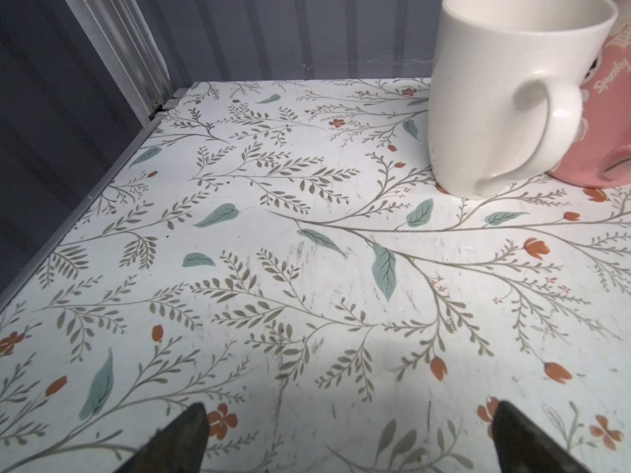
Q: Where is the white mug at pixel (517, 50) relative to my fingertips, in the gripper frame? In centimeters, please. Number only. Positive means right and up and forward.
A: 7.8, 10.7, 9.3
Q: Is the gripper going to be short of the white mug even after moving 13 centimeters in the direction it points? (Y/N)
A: N
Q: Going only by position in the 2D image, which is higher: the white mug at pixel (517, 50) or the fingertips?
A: the white mug at pixel (517, 50)
